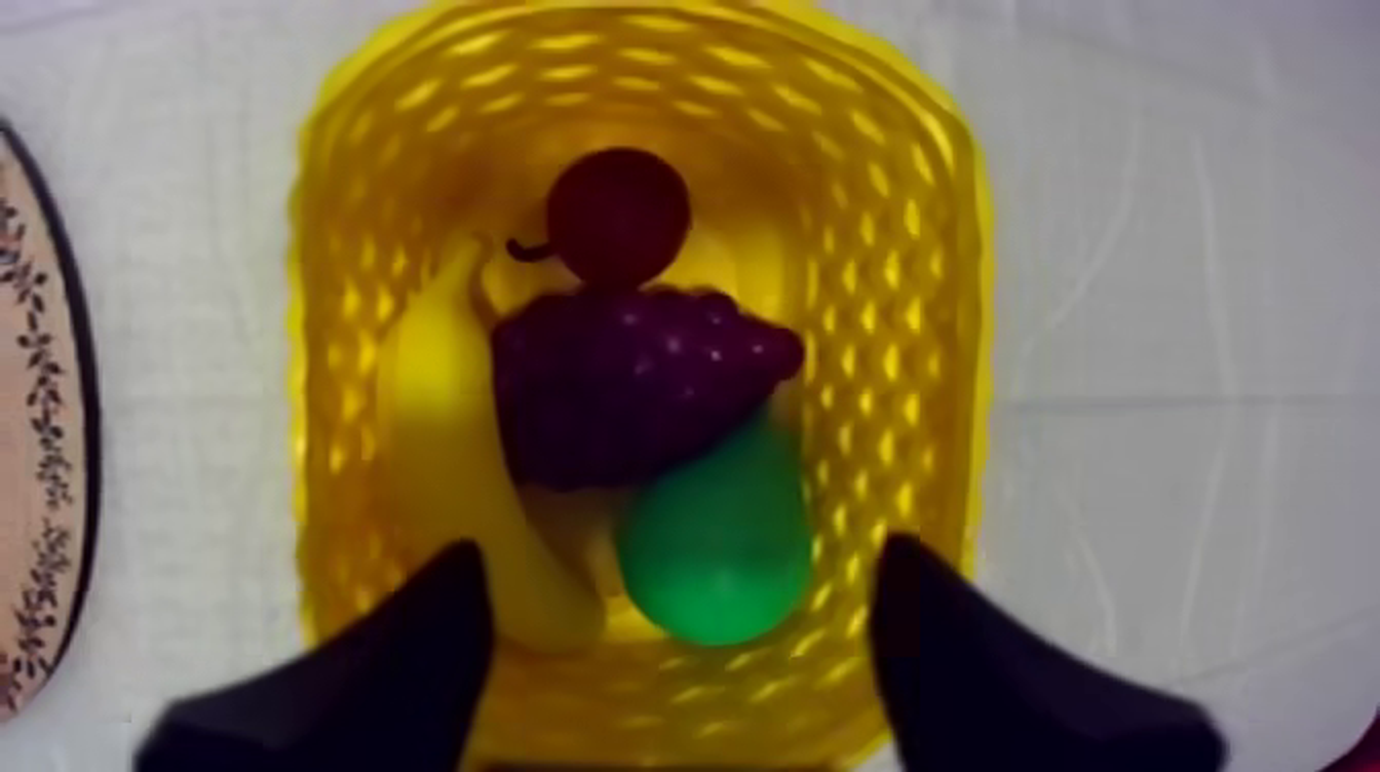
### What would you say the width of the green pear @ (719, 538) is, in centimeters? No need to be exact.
About 6 centimeters across.

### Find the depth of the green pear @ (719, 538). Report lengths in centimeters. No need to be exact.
It's about 23 centimeters away.

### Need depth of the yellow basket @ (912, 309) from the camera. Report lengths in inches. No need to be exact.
The yellow basket @ (912, 309) sits about 9 inches away.

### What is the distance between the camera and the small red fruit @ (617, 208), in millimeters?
Roughly 240 millimeters from the viewpoint.

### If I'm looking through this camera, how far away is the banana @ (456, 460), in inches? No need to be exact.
8 inches from the camera.

